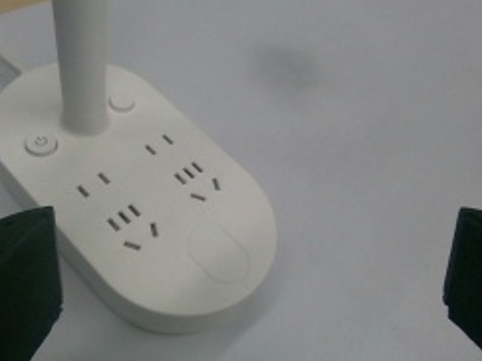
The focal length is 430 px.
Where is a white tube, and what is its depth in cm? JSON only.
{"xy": [84, 80], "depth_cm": 20.1}
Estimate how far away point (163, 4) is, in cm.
35.7
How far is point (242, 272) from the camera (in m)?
0.206
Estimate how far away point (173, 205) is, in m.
0.218
